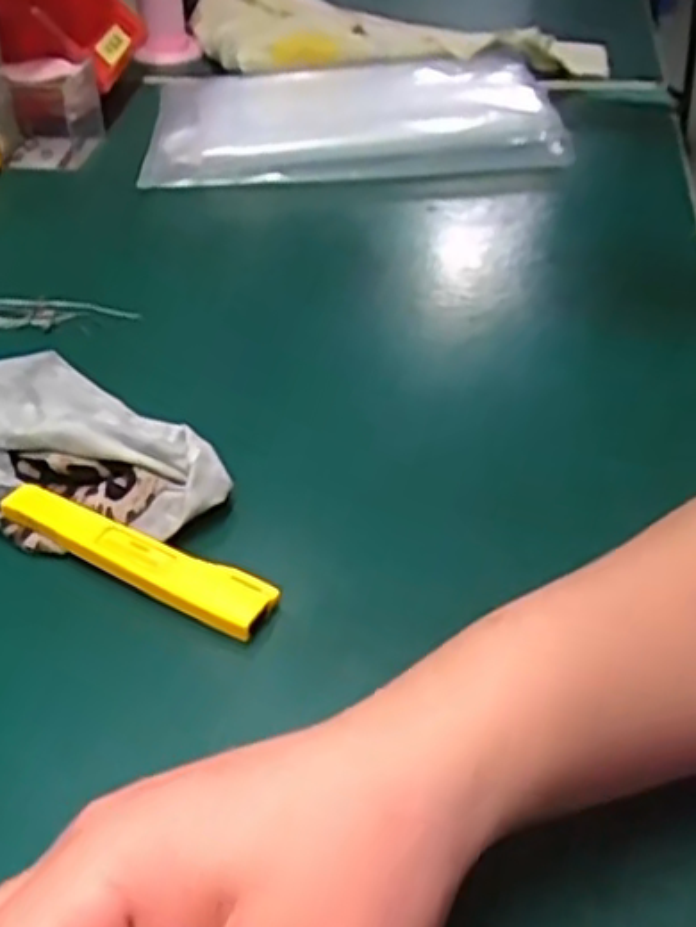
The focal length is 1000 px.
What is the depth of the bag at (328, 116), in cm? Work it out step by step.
Edges: (151, 135), (558, 110)
Actual size: about 28.0 cm
Apparent size = sqrt((558 - 151)^2 + (135 - 110)^2) = 408 px
Depth = focal length * actual size / apparent size = 1000 * 28.0 / 408 = 68.6 cm
